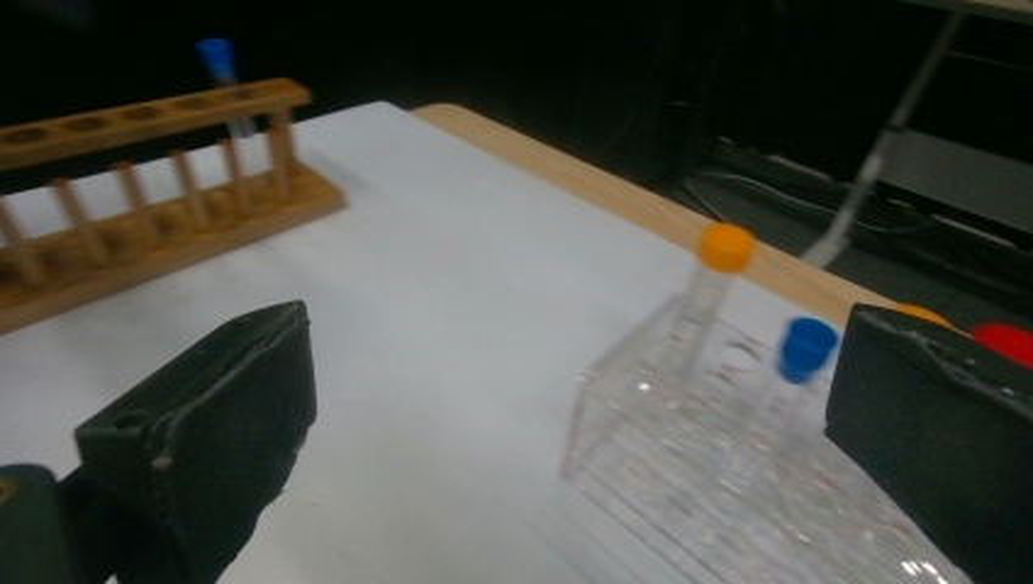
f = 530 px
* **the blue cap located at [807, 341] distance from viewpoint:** 17.0 cm
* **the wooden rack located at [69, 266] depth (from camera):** 32.0 cm
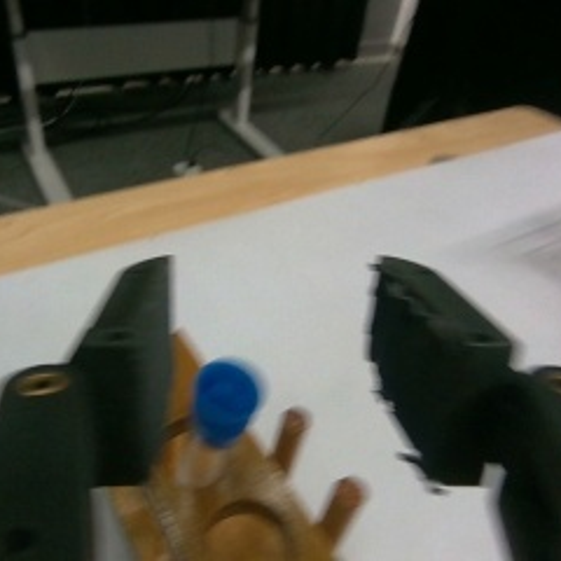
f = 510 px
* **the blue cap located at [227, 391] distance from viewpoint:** 12.0 cm
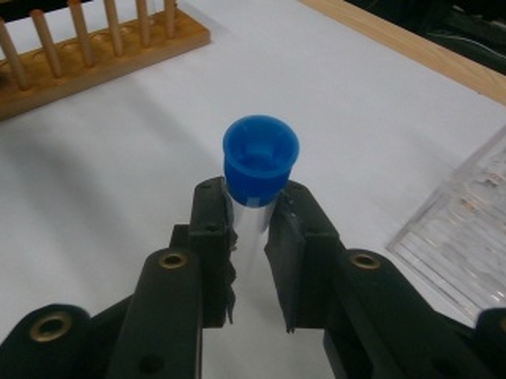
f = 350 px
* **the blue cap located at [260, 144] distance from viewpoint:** 7.0 cm
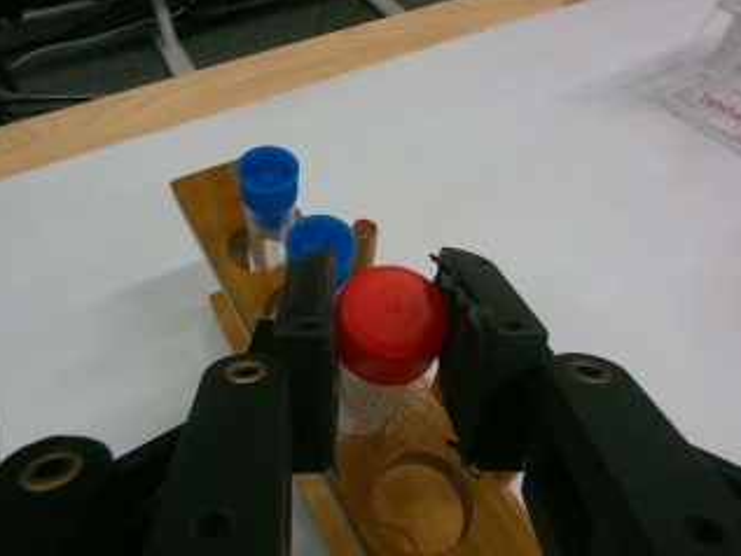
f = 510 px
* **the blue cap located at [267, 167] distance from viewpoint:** 13.5 cm
